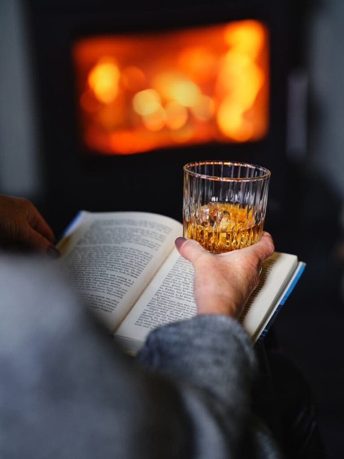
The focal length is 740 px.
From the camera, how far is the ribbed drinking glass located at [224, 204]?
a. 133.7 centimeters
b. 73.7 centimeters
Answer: b. 73.7 centimeters
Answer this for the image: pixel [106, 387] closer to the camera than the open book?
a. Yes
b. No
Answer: a. Yes
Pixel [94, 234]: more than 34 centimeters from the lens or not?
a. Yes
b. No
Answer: a. Yes
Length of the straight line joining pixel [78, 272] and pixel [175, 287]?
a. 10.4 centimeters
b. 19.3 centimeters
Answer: a. 10.4 centimeters
